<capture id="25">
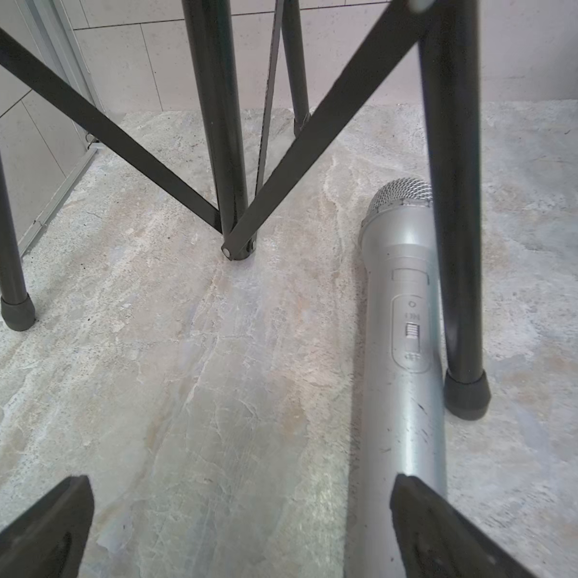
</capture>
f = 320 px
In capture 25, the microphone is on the right.
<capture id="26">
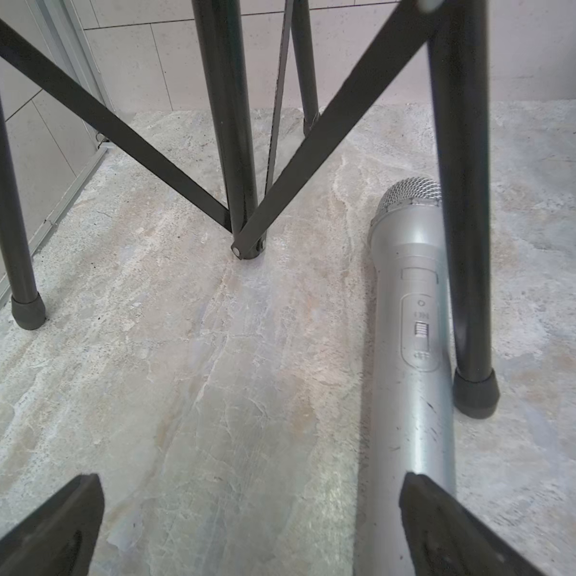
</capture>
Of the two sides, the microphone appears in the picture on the right.
